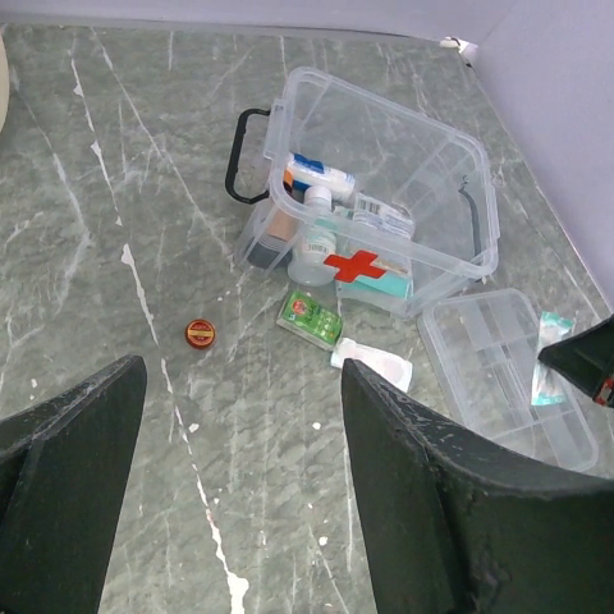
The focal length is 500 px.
Trading the positions of the small red cap at x=200, y=329 and the green packet at x=310, y=320, which of them, the small red cap at x=200, y=329 or the green packet at x=310, y=320, moves to the right?
Answer:
the small red cap
Consider two statements: the green packet at x=310, y=320 is to the right of the small red cap at x=200, y=329, and the green packet at x=310, y=320 is to the left of the small red cap at x=200, y=329. Which statement holds, the first claim or the second claim?
Answer:
the first claim
